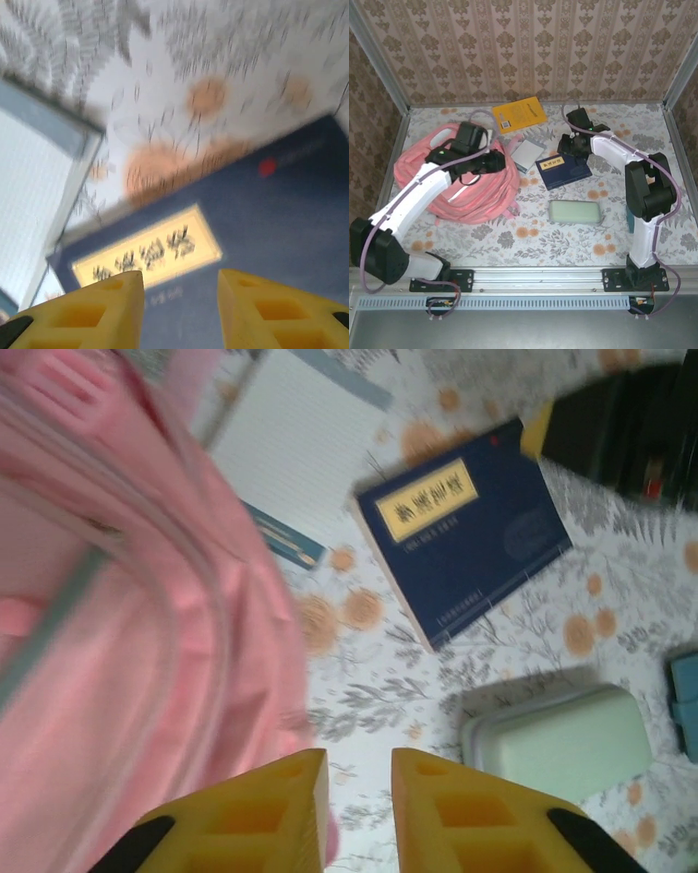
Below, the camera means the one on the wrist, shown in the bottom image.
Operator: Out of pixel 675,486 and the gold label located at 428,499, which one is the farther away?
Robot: gold label located at 428,499
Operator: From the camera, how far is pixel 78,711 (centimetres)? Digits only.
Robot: 17.1
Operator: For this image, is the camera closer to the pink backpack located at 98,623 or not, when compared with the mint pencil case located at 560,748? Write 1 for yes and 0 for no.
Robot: 1
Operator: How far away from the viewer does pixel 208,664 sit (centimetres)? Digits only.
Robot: 19.5
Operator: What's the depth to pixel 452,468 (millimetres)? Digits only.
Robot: 337
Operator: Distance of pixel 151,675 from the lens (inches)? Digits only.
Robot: 7.2
